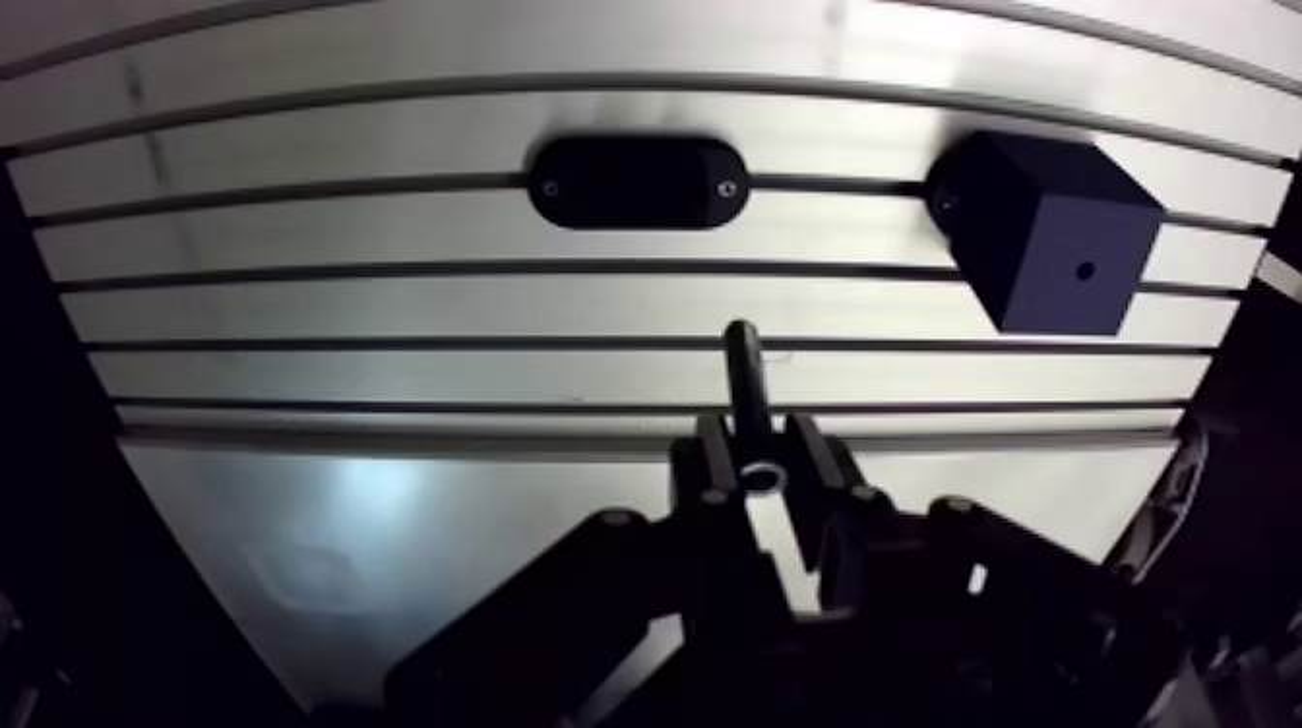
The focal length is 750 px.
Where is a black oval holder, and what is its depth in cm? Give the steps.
Pixel: (640, 182)
Edge pixels: (526, 181), (750, 181)
Apparent size = 750 - 526 = 224 px
Actual size ≈ 10.5 cm
Depth = focal length × actual size / apparent size = 750 × 10.5 / 224 = 35.2 cm
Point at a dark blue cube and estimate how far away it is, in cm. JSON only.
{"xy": [1056, 233], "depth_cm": 28.0}
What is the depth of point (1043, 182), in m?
0.277
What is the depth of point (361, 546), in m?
0.520
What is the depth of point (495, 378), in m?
0.430
